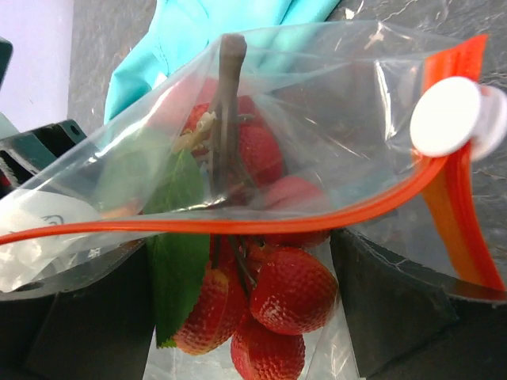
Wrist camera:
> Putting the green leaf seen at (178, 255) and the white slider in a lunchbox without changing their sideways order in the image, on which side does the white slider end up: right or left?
right
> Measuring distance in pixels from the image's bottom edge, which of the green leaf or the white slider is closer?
the green leaf
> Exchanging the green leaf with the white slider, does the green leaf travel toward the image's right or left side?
right
